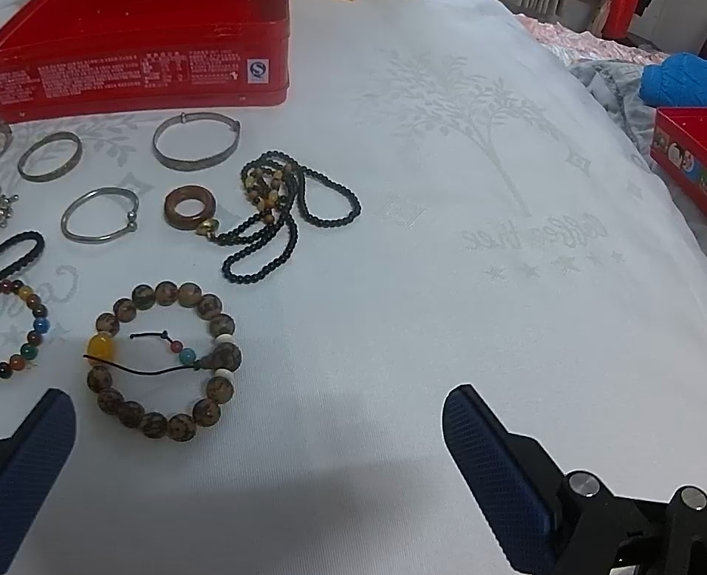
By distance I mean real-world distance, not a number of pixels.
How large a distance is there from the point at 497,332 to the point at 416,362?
49 mm

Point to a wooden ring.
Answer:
(190,207)

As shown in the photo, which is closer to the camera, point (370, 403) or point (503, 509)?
point (503, 509)

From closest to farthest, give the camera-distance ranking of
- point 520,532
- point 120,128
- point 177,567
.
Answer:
point 520,532 < point 177,567 < point 120,128

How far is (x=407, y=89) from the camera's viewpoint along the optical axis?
35.3 centimetres

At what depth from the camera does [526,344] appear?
0.736ft

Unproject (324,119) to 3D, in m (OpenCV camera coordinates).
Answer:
(-0.018, -0.120, 0.311)

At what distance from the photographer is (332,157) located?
0.286 m

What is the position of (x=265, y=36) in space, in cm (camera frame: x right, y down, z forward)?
(-5.3, -16.8, 26.7)

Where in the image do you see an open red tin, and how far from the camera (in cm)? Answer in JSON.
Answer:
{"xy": [142, 82], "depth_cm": 27.5}

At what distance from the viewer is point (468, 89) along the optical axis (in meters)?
0.374

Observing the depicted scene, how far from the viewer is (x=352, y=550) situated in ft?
0.510

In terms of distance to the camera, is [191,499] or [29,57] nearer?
[191,499]

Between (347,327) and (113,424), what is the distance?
0.115m

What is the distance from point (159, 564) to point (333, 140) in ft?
0.875

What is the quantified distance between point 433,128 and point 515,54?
23.7 cm

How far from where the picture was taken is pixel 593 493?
0.070 metres

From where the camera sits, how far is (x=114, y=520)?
14.3cm

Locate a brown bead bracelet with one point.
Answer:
(160, 359)

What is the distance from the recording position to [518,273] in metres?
0.252
